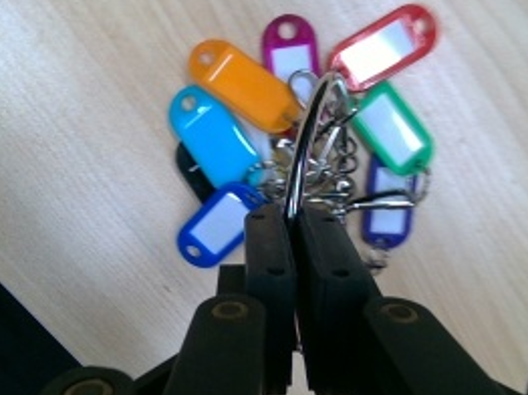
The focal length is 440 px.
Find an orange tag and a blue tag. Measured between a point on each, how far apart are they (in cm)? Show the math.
Orange tag: pixel (228, 73), depth: about 16.9 cm
Blue tag: pixel (210, 234), depth: about 18.1 cm
Gap across the image: about 6.3 cm
Depth gap = 18.1 - 16.9 = 1.2 cm
Total distance = sqrt(gap across the image^2 + depth gap^2) = sqrt(6.3^2 + 1.2^2) = 6.4 cm
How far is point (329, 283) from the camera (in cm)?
7.8
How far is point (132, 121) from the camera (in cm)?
17.7
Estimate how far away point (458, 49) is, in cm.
18.2
